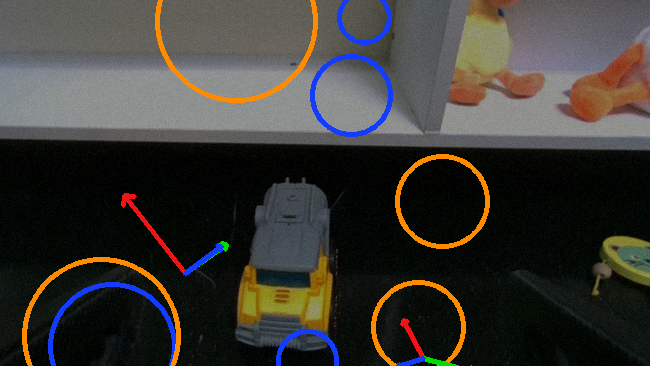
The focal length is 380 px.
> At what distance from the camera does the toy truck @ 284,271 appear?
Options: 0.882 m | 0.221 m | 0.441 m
0.221 m
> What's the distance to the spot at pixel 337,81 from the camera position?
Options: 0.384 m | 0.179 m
0.384 m
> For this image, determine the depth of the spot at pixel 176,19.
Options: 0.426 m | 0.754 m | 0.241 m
0.426 m
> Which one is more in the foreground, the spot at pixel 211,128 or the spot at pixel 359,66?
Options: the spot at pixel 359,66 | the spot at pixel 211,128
the spot at pixel 211,128
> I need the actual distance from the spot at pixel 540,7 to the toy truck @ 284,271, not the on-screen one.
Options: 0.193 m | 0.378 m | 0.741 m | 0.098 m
0.378 m
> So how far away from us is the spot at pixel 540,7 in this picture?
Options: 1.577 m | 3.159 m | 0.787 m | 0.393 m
0.393 m
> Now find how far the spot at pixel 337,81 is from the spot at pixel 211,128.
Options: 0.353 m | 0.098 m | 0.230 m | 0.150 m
0.150 m
